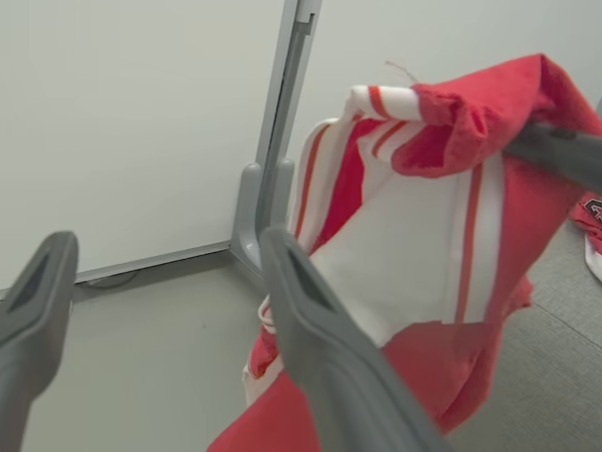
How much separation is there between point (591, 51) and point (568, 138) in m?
1.39

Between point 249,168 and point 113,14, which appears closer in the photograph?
point 113,14

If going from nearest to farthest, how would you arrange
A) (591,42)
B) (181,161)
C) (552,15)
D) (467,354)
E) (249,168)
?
(467,354) → (181,161) → (249,168) → (552,15) → (591,42)

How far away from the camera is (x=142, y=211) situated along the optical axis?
79.0cm

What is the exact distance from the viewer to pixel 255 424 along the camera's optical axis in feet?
0.91

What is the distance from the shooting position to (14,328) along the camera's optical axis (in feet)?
0.23

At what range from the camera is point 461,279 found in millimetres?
210

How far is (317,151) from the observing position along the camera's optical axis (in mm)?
193

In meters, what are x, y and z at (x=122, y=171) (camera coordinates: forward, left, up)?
(0.727, 0.276, 0.086)

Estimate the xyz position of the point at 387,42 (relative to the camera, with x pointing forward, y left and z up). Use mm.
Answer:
(947, -156, 341)

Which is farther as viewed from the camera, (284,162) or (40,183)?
(284,162)

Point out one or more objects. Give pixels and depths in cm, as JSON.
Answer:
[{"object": "hanging garment", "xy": [424, 274], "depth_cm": 21.6}]

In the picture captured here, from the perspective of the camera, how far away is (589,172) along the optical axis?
0.18 m

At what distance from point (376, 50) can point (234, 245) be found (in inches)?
17.76

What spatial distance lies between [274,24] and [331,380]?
787 millimetres

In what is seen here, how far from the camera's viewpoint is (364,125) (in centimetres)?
18.8

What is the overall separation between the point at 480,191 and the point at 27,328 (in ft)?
0.54

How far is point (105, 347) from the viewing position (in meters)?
0.75
